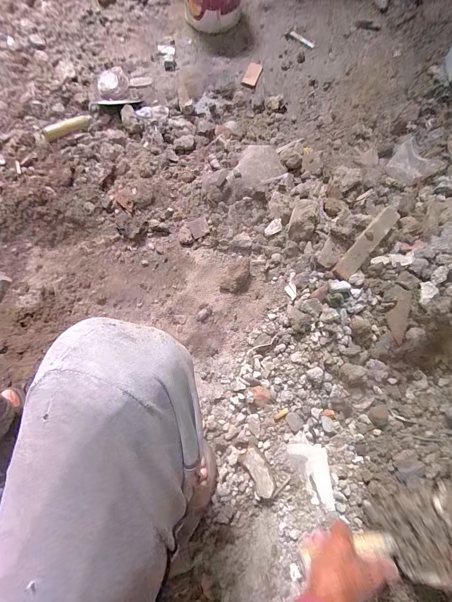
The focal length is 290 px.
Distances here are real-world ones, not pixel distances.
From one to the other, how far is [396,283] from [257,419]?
368 millimetres

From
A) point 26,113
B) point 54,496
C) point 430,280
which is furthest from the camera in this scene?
point 26,113

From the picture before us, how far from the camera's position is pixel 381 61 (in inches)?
34.58

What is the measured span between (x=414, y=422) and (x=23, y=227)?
91.7 cm

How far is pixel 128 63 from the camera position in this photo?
90.3 cm

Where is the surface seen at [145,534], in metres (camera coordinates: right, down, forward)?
(-0.058, 0.167, 0.206)

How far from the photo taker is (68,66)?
91.0 cm

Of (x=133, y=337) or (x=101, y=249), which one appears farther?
(x=101, y=249)

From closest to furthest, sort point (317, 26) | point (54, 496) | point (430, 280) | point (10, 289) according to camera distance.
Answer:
point (54, 496) → point (430, 280) → point (10, 289) → point (317, 26)

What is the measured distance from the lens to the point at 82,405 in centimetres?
17.4

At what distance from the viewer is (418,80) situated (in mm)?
845

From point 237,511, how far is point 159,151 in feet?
2.62

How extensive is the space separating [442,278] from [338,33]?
2.966 ft

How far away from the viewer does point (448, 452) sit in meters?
0.50

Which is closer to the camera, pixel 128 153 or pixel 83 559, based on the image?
pixel 83 559

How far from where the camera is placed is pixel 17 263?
667mm

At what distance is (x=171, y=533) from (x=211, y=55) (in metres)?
1.19

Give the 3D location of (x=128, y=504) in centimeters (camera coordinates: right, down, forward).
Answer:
(-6.5, 13.6, 19.3)

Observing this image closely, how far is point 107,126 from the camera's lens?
82.5 cm

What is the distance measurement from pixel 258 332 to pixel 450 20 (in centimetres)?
118.3

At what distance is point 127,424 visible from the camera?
0.18 m

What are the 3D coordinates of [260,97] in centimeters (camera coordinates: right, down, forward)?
(9.9, -59.0, 83.5)

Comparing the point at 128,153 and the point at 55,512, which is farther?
the point at 128,153
